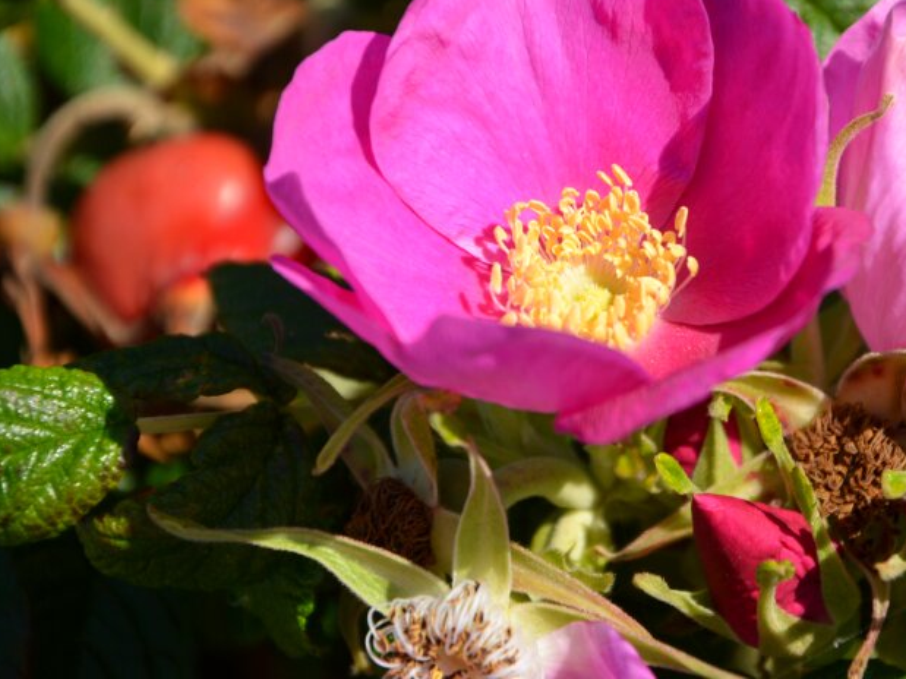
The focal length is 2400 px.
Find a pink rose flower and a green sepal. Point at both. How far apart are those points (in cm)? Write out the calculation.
Pink rose flower: at (568, 170), depth ≈ 29.9 cm
Green sepal: at (813, 515), depth ≈ 26.2 cm
Difference across the image ≈ 4.7 cm
Depth difference = 29.9 - 26.2 = 3.7 cm
Total distance = √(difference across the image² + depth difference²) = √(4.7² + 3.7²) = 6.0 cm
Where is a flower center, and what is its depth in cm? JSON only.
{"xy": [590, 264], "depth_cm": 30.5}
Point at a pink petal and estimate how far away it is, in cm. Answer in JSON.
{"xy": [748, 136], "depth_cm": 27.9}
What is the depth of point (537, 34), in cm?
28.8
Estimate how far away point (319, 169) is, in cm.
27.3
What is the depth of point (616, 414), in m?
0.249
